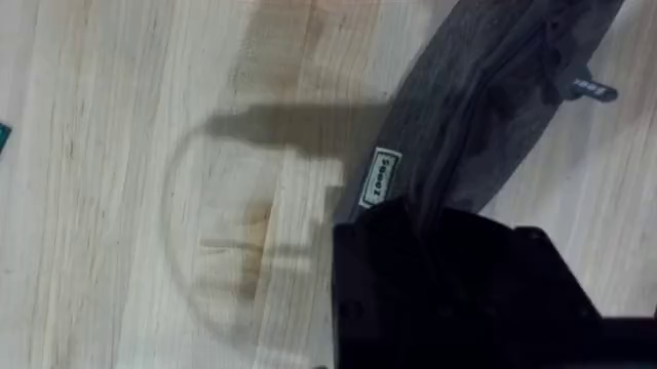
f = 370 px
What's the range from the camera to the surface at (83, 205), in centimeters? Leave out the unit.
26.8

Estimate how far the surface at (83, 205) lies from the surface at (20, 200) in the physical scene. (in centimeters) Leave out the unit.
4.6

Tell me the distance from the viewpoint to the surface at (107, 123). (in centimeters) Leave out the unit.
26.4

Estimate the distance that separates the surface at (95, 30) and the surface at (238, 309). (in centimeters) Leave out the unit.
22.0

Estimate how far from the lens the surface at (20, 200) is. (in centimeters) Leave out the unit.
26.8

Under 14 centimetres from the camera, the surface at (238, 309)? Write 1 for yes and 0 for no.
0

